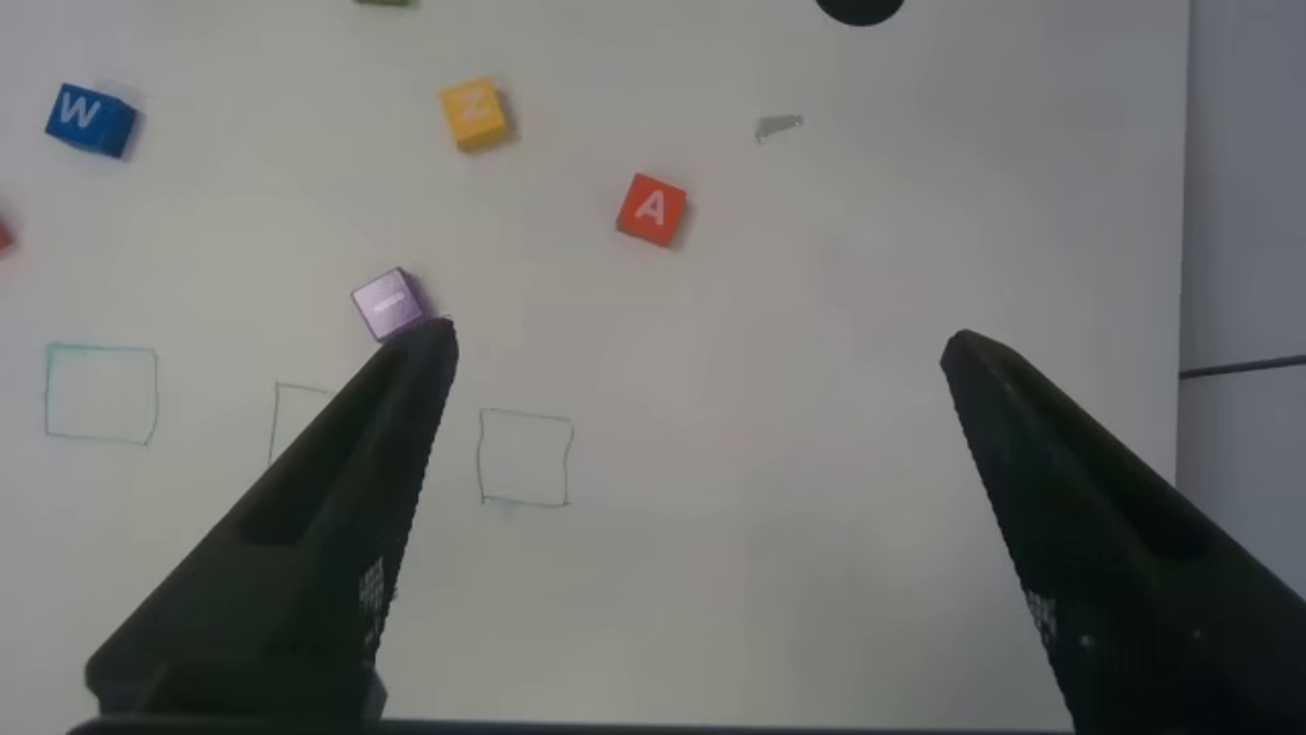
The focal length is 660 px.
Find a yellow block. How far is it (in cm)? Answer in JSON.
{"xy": [474, 111], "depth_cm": 35.5}
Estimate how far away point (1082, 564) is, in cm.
8.7
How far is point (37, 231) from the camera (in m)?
0.357
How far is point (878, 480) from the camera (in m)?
0.362
